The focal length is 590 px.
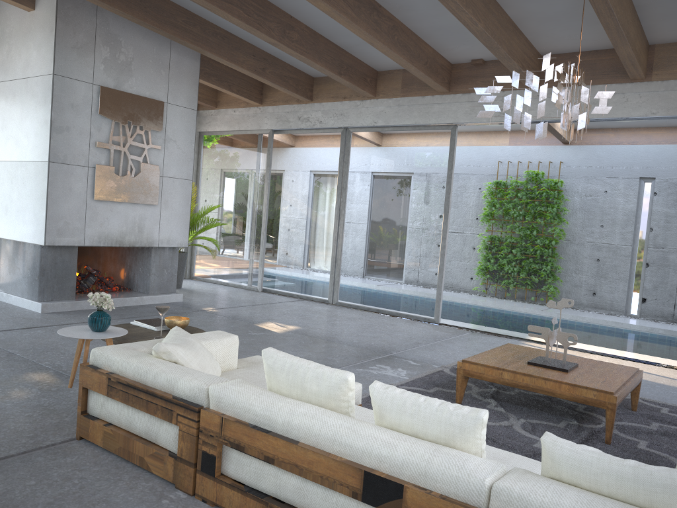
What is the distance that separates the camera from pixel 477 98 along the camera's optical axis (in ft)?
25.0

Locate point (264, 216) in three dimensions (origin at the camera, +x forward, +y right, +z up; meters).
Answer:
(9.89, -1.24, 0.63)

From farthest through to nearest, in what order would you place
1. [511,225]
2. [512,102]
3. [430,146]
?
[511,225] > [430,146] > [512,102]

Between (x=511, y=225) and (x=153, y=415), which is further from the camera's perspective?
(x=511, y=225)

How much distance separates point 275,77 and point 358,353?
453 centimetres

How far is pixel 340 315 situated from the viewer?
8.20m

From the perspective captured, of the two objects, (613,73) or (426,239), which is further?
(426,239)

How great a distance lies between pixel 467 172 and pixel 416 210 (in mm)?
4390

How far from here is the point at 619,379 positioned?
4.18 metres

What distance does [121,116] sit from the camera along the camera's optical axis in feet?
23.5

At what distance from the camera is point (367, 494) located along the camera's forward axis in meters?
2.14

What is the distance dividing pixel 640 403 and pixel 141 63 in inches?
262

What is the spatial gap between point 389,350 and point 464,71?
3909mm

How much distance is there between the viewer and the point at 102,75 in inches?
275

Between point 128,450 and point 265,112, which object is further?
point 265,112

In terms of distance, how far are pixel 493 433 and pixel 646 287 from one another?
7833 millimetres

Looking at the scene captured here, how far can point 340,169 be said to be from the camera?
29.8 ft

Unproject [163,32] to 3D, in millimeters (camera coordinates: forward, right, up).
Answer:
(6908, -2060, 2614)

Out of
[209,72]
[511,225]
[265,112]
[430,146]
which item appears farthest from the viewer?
[511,225]

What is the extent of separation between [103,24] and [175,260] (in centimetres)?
314

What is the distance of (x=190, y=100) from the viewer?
8046 millimetres

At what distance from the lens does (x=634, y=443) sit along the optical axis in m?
3.87

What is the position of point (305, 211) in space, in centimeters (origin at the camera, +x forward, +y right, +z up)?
(949, -53, 68)
